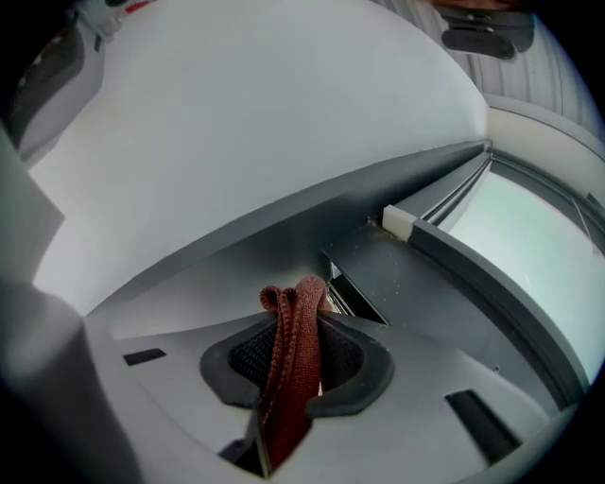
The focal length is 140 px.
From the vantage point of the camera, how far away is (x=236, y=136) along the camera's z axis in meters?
0.099

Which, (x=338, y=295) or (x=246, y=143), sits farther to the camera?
(x=338, y=295)

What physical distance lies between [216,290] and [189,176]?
10.6 cm

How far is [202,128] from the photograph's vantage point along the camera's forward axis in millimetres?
84

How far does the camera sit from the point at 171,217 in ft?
0.351

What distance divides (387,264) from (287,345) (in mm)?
99

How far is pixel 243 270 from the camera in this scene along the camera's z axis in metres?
0.118

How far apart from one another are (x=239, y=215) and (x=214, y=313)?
113 mm

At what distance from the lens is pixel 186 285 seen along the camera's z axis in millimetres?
100

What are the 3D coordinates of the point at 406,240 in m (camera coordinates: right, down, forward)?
(0.100, 0.003, 0.116)

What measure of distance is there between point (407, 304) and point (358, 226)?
0.088 m

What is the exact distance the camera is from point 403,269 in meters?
0.099

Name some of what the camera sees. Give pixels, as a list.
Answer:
- rust-red cloth (291, 359)

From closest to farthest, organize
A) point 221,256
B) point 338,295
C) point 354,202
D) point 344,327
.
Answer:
point 344,327
point 221,256
point 354,202
point 338,295

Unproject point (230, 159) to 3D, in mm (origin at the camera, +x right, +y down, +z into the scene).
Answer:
(-61, -68, 107)

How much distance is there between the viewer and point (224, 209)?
12.6 centimetres

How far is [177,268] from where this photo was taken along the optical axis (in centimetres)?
9.5

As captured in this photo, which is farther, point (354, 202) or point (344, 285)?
point (344, 285)
